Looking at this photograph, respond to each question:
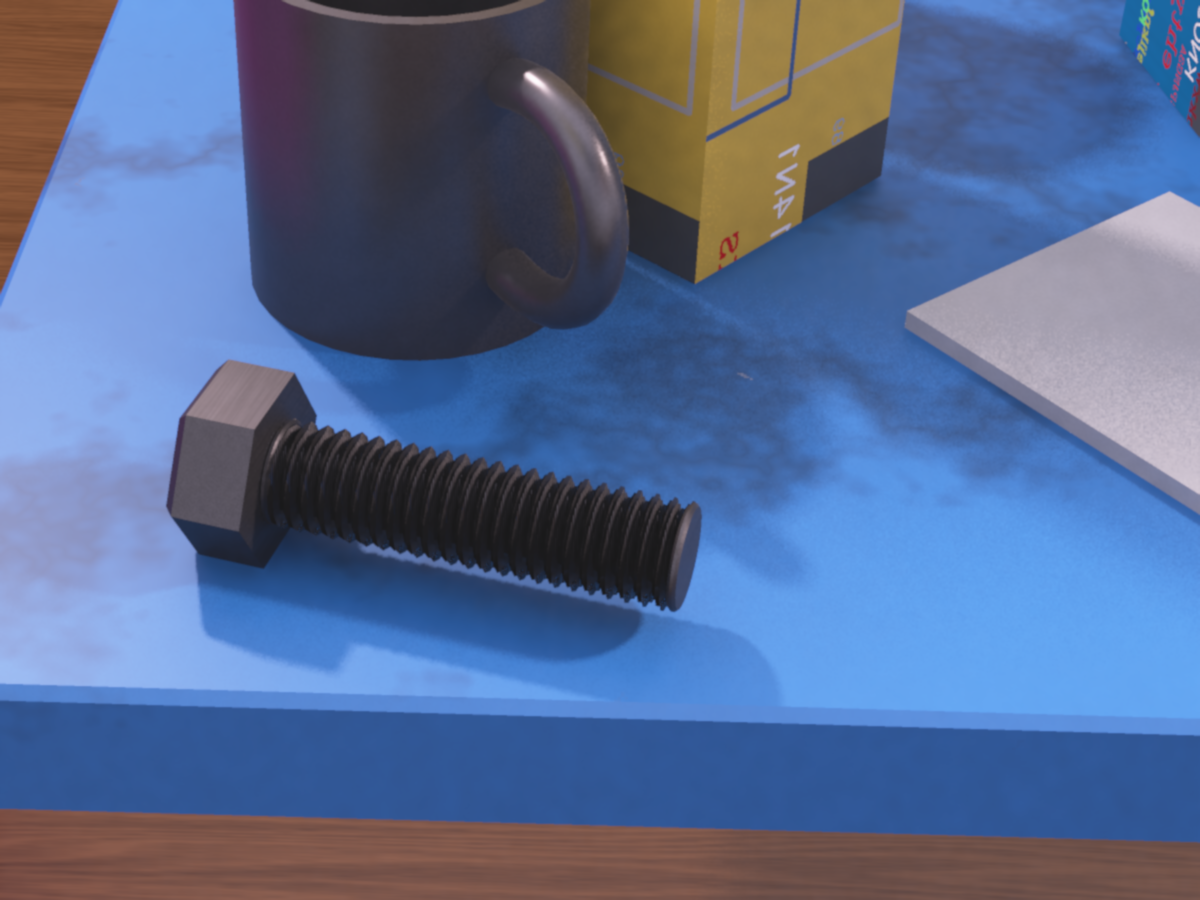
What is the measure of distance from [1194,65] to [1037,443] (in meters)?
0.15

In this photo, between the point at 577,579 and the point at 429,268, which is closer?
the point at 577,579

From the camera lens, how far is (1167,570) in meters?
0.41

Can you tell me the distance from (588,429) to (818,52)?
4.05 inches

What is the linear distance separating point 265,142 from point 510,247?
5.3 centimetres

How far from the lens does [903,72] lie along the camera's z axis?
0.56 meters

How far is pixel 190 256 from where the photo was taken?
1.569 ft

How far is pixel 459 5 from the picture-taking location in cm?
47.5

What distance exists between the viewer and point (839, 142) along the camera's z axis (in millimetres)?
496

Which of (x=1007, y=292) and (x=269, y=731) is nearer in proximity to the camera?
(x=269, y=731)

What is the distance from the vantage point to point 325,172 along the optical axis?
0.43 metres

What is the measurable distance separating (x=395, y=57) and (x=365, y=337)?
0.06 m

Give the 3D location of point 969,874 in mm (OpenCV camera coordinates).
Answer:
(222, 256, 1324)

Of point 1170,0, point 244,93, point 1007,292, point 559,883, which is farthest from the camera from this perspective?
point 559,883

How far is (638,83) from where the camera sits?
18.16 inches

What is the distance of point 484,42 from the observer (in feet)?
1.35

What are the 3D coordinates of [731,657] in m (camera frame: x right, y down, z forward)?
(0.023, 0.036, 0.382)
